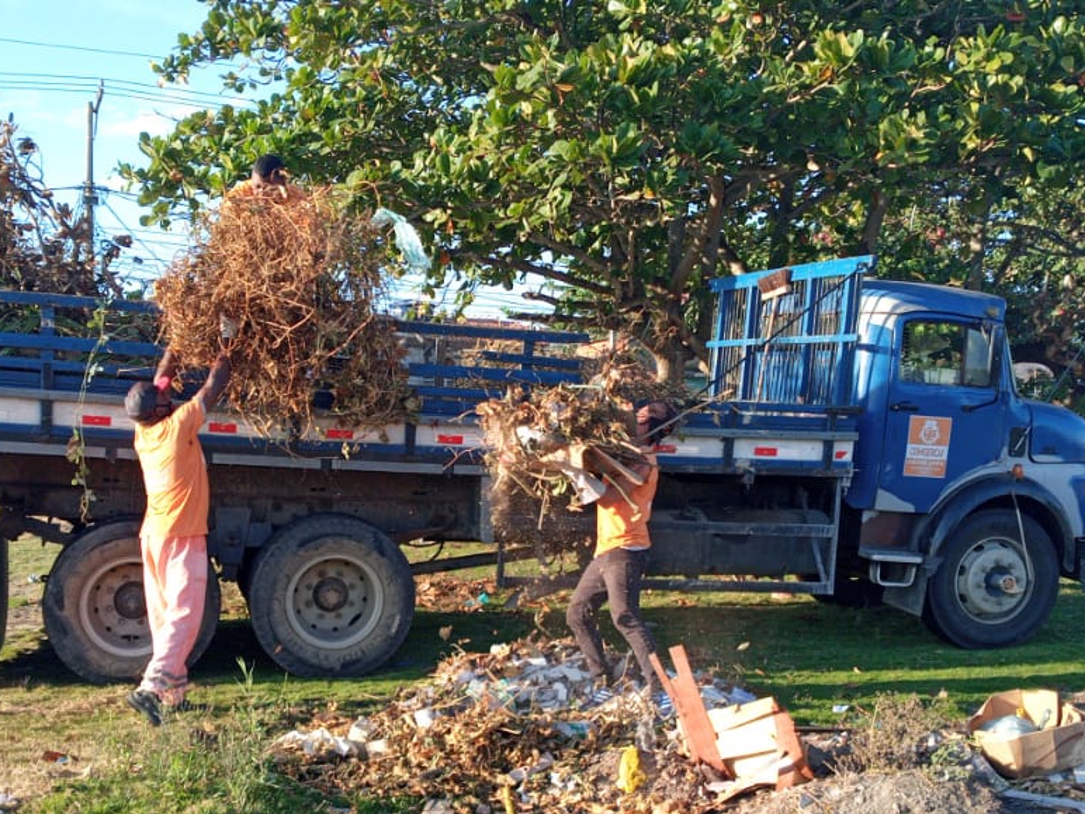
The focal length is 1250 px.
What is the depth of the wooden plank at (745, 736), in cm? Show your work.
Edge pixels: (718, 747), (776, 732)
True size ≈ 26.2 cm
Apparent size = √((776 − 718)² + (747 − 732)²) = 60 px
Distance = focal length × true size ÷ apparent size = 1250 × 26.2 ÷ 60 = 545.8 cm
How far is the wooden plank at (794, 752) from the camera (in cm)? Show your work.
Edge pixels: (783, 707), (785, 788)
True size ≈ 34.0 cm
Apparent size = √((785 − 783)² + (788 − 707)²) = 81 px
Distance = focal length × true size ÷ apparent size = 1250 × 34.0 ÷ 81 = 524.7 cm
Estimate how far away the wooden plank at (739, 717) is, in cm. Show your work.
Edge pixels: (711, 723), (776, 702)
True size ≈ 30.4 cm
Apparent size = √((776 − 711)² + (723 − 702)²) = 68 px
Distance = focal length × true size ÷ apparent size = 1250 × 30.4 ÷ 68 = 558.8 cm
